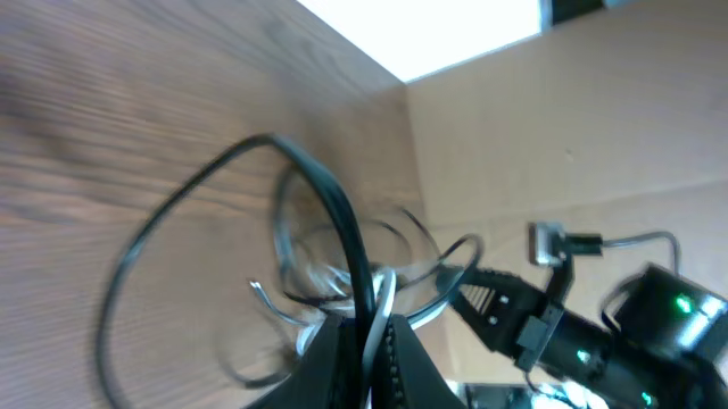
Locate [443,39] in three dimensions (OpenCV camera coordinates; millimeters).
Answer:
(172, -375, 831)

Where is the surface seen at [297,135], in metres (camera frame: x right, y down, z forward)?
(-0.101, -0.101, 0.537)

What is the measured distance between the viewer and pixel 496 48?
915mm

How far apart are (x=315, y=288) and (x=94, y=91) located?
0.338 meters

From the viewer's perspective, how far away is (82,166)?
0.279 meters

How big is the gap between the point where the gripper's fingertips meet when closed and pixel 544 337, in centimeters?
26.3

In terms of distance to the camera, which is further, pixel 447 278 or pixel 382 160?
pixel 382 160

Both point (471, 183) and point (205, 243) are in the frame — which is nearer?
point (205, 243)

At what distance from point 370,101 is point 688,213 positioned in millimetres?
697

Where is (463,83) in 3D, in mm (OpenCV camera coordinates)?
(249, -314, 951)

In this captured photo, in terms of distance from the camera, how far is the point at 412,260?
2.816ft

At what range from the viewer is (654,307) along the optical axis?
0.959 feet

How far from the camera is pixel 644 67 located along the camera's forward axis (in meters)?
0.779

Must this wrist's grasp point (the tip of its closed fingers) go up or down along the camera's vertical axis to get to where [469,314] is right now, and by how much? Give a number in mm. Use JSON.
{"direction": "down", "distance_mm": 64}

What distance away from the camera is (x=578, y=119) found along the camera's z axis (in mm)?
835

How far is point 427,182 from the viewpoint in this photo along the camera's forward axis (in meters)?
0.999

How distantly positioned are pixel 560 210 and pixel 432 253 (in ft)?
1.077

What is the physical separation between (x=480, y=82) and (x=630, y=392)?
31.02 inches

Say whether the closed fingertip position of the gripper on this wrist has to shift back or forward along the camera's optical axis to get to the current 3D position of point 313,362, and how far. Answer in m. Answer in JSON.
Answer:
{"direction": "back", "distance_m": 0.028}

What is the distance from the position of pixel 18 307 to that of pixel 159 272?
96 millimetres

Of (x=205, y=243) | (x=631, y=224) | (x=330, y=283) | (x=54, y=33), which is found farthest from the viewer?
(x=631, y=224)

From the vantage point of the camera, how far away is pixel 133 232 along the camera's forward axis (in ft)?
1.004

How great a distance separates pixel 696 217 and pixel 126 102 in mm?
986

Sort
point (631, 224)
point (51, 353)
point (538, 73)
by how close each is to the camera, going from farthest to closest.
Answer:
point (538, 73), point (631, 224), point (51, 353)

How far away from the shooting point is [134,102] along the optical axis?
1.068 feet

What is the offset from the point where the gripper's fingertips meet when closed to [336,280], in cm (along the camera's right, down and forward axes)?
(-4.6, 8.1, 47.0)

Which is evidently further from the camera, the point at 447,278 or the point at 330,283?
the point at 330,283
